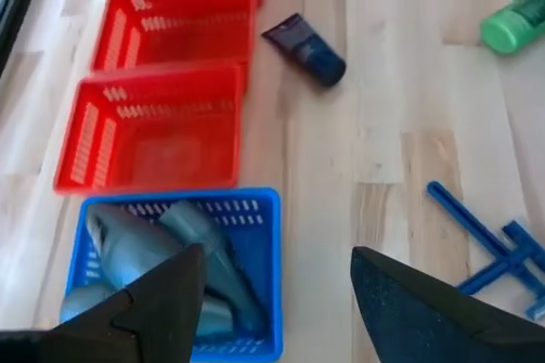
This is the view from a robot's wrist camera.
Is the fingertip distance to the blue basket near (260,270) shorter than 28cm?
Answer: Yes.
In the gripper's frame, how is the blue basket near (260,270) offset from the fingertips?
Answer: 0.1cm right, then 10.2cm down, then 16.0cm forward.
